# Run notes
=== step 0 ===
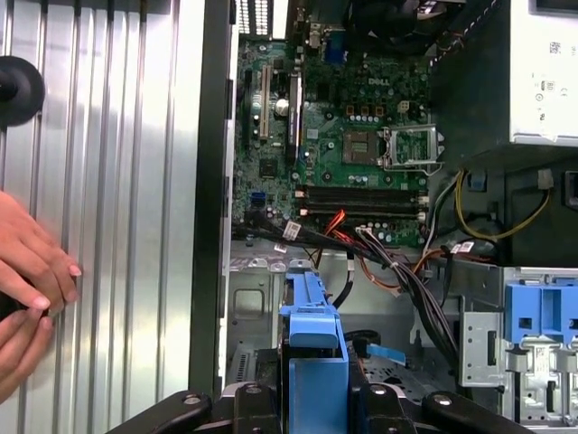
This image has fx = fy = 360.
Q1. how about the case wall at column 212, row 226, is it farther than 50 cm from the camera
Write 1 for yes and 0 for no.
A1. 0

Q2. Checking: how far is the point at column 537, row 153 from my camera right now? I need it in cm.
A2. 33.5 cm

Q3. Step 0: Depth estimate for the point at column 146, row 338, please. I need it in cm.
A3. 43.0 cm

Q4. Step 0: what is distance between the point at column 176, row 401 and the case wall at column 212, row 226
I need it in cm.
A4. 17.3 cm

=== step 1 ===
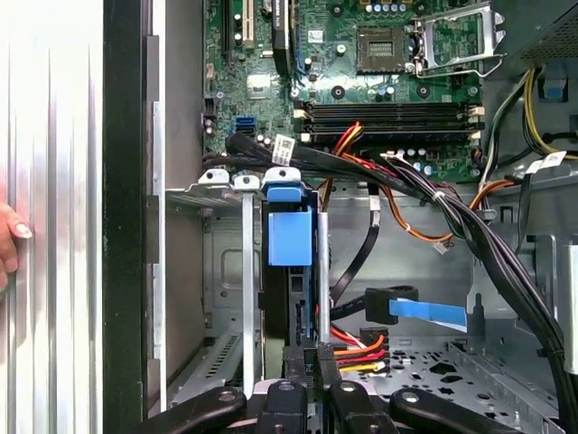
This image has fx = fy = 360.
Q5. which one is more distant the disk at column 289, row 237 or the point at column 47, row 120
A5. the point at column 47, row 120

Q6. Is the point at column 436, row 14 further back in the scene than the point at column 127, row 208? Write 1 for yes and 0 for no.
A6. 1

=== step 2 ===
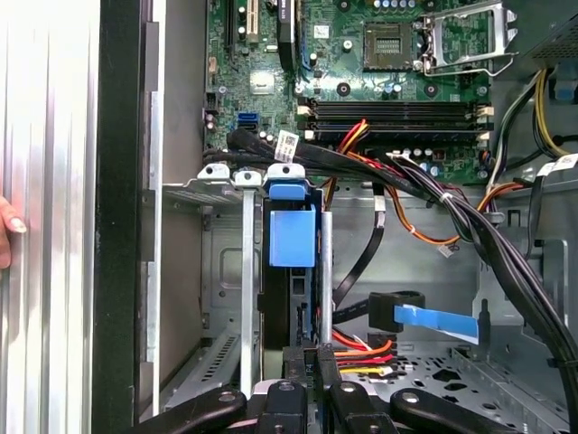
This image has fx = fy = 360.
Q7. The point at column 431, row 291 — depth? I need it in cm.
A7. 32.0 cm

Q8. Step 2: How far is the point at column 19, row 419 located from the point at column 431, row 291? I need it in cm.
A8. 39.7 cm

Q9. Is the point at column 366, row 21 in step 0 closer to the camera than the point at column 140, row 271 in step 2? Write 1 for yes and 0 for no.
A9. 0

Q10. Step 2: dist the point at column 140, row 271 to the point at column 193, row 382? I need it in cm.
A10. 9.4 cm

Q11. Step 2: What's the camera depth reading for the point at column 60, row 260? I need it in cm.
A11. 33.2 cm

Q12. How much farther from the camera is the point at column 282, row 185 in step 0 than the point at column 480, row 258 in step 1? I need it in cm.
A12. 19.4 cm

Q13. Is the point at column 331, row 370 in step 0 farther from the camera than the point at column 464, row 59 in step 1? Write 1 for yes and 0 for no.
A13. 0

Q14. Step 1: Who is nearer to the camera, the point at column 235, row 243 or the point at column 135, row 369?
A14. the point at column 135, row 369

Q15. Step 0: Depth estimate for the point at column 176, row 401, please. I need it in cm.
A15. 10.2 cm

